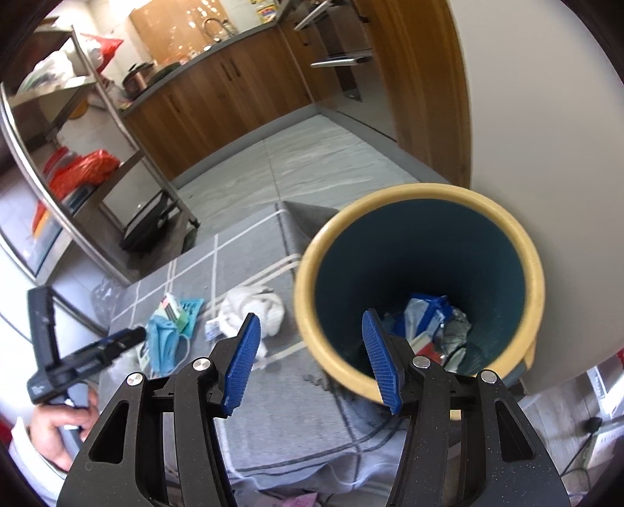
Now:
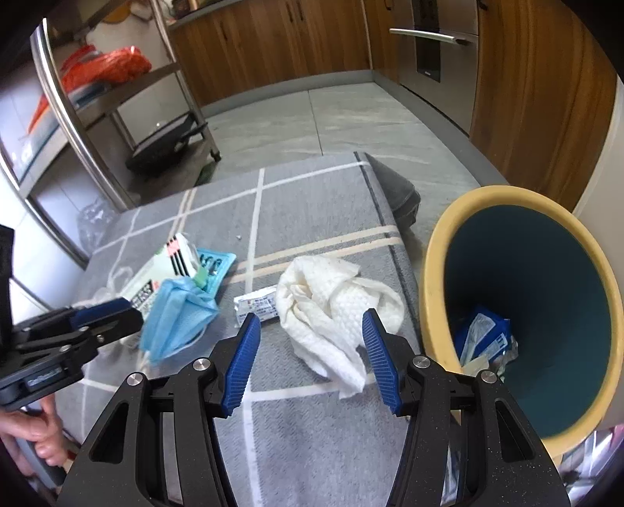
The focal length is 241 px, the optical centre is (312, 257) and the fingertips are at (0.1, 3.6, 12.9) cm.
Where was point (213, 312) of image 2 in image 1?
[191, 341]
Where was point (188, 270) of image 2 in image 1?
[176, 315]
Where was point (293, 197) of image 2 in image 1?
[235, 252]
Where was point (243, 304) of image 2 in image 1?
[212, 326]
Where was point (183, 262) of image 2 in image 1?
[172, 310]
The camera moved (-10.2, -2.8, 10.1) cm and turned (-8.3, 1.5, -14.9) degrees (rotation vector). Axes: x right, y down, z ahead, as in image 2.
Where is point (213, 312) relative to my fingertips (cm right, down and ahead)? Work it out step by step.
Same point in image 1: (191, 341)
Lens distortion: too large to triangulate
Estimated depth ≈ 18.2 cm
Right of the camera ≈ -8.2 cm
Down from the camera ≈ 4.5 cm
Offset = (right, down, depth) - fingertips = (-8.2, 4.5, 18.2) - (0.1, 3.6, 12.9) = (-8.3, 0.9, 5.3) cm
Would the fingertips close on that exact spot? no
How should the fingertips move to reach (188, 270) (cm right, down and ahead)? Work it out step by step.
Same point in image 1: (176, 315)
Lens distortion: too large to triangulate
Estimated depth ≈ 20.3 cm
Right of the camera ≈ -11.5 cm
Down from the camera ≈ 1.2 cm
Offset = (right, down, depth) - fingertips = (-11.5, 1.2, 20.3) - (0.1, 3.6, 12.9) = (-11.6, -2.4, 7.4) cm
Would the fingertips close on that exact spot? no
